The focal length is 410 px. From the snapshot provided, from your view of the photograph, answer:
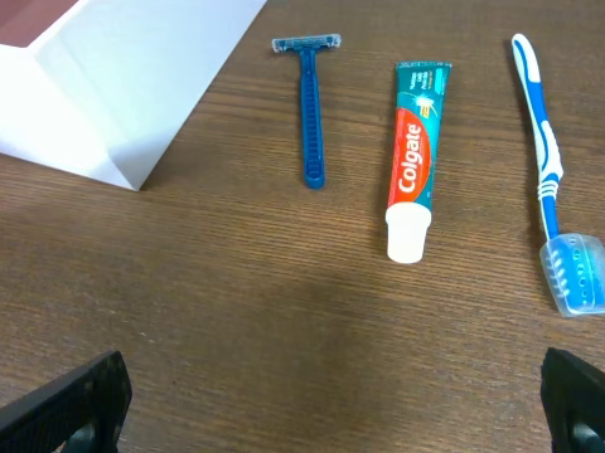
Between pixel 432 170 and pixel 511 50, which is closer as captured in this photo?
pixel 432 170

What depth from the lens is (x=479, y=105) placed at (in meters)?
0.244

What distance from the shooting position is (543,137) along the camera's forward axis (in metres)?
0.213

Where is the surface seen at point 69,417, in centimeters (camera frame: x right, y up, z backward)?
(-4.3, -3.5, -7.8)

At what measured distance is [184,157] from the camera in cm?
24.7

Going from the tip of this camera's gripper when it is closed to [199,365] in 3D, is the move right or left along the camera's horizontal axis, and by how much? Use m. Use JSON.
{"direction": "left", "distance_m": 0.051}

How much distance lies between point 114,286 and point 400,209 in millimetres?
146

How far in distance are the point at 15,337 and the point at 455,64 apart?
29.4 cm

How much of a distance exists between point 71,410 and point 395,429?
0.126 meters

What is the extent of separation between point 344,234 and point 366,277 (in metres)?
0.026

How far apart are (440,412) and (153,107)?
21.2 centimetres

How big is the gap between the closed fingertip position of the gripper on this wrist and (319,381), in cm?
8.6

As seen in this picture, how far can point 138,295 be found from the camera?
0.672 feet

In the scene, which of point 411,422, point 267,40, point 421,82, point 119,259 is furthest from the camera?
point 267,40

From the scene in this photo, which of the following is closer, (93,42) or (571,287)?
(571,287)

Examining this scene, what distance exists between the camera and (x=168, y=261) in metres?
0.213

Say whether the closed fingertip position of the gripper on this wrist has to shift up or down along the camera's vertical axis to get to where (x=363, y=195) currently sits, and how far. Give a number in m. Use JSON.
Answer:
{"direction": "up", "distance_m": 0.051}

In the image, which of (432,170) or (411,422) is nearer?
(411,422)

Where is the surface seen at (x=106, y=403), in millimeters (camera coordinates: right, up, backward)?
(-42, -38, -89)

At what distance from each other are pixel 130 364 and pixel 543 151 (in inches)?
9.08

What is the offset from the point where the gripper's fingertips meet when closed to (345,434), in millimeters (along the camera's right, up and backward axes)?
(12, -49, -69)

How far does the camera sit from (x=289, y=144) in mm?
244

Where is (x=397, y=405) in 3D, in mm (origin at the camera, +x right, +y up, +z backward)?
(40, -74, -166)

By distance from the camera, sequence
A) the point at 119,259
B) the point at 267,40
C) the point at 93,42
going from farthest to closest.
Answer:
the point at 267,40, the point at 119,259, the point at 93,42

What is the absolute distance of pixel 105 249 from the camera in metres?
0.220

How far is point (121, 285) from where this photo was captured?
0.209m

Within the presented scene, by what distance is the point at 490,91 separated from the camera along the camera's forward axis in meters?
0.249
